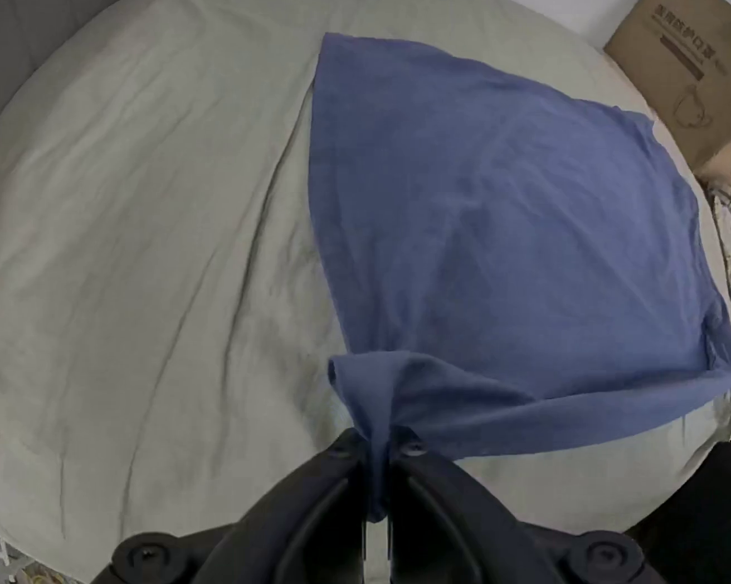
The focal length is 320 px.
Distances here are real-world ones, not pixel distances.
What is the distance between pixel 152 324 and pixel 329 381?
0.12m

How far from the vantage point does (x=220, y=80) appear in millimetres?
261

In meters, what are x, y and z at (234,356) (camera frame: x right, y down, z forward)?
(-0.079, 0.039, 0.179)

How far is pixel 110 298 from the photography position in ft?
0.57

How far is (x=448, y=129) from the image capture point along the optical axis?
0.28 metres

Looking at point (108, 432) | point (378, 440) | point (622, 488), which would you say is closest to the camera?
point (378, 440)

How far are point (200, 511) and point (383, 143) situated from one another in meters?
0.31

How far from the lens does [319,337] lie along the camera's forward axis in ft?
0.63

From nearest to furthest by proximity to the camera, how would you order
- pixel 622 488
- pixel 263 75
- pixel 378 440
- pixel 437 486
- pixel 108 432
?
pixel 437 486 < pixel 378 440 < pixel 108 432 < pixel 622 488 < pixel 263 75

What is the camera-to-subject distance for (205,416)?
16.4cm

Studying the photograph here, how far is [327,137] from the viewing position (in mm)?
249

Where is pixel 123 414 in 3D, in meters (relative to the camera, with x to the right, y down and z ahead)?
(-0.154, 0.076, 0.152)

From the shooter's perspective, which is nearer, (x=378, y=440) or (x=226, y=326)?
(x=378, y=440)

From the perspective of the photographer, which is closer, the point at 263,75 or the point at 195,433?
the point at 195,433

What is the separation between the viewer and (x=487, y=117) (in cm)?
30.2

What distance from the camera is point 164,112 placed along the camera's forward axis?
0.24 m

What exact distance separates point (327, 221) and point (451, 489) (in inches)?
7.41

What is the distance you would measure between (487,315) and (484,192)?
113mm

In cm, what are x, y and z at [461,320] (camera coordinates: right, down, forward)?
(6.6, 2.0, 21.0)

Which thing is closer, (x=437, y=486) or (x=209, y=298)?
(x=437, y=486)

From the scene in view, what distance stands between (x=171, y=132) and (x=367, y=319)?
0.796 feet

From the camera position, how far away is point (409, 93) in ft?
0.96

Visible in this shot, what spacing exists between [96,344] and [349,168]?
22.9 cm
